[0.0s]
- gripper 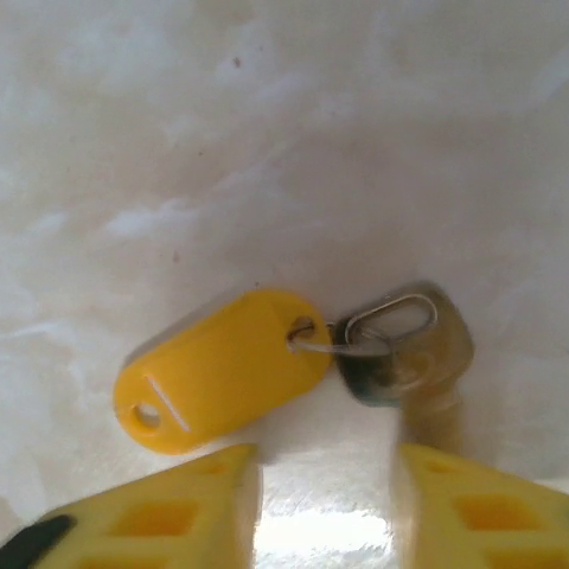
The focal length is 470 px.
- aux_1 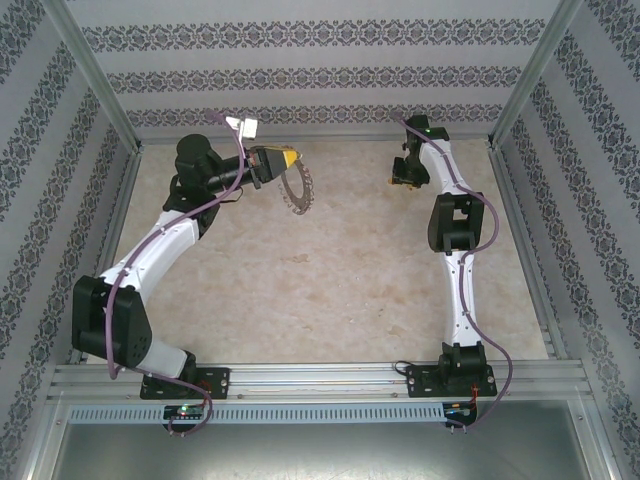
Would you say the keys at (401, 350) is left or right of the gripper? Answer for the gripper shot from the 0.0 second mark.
Right.
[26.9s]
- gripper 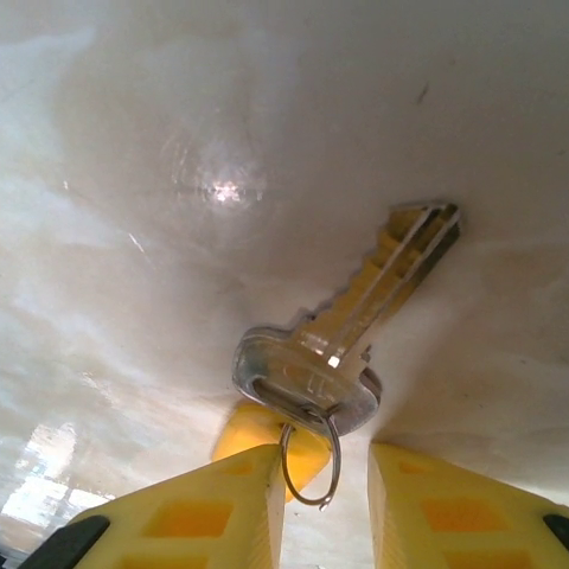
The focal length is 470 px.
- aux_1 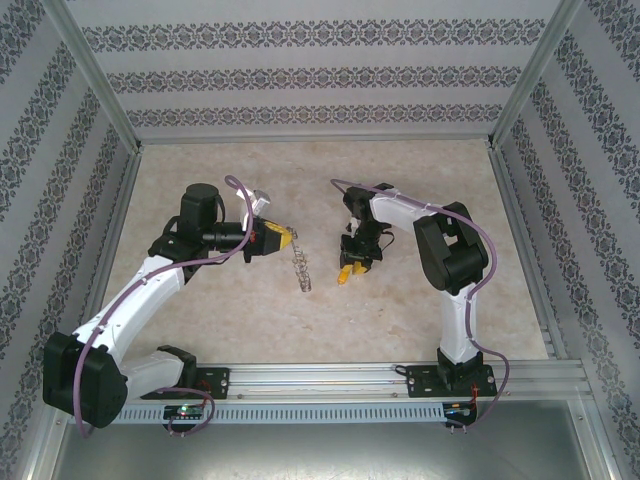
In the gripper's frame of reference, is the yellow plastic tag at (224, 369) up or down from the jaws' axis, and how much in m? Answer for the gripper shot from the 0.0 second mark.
Up: 0.019 metres.
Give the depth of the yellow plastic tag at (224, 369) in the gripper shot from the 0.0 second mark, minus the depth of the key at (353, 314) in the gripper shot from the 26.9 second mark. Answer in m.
0.024 metres.
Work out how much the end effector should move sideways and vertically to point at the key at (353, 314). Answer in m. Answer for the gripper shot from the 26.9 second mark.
Right: 0.004 metres, up: 0.041 metres.
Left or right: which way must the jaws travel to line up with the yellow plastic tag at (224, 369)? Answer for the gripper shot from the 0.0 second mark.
Left.
